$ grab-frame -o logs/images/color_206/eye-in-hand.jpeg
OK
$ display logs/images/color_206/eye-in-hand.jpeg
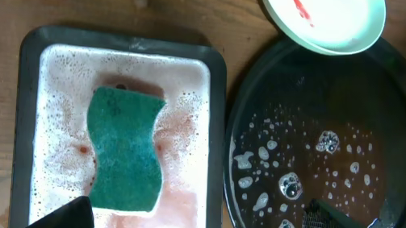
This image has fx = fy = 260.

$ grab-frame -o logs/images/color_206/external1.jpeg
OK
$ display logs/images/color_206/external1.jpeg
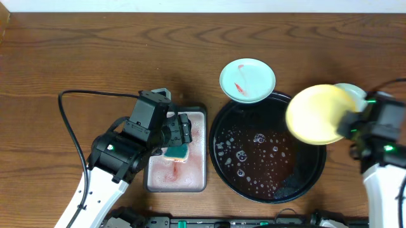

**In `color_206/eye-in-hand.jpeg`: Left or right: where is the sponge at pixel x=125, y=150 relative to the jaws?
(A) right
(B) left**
(B)

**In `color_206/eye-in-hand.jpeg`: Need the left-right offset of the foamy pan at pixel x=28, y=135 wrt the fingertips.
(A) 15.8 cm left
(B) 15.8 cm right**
(A)

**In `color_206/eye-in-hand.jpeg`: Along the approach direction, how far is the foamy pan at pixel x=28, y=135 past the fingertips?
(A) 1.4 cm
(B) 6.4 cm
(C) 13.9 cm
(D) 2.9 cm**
(C)

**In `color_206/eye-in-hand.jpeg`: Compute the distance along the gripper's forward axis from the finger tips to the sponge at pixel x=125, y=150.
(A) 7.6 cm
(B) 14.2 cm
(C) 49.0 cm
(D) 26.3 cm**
(B)

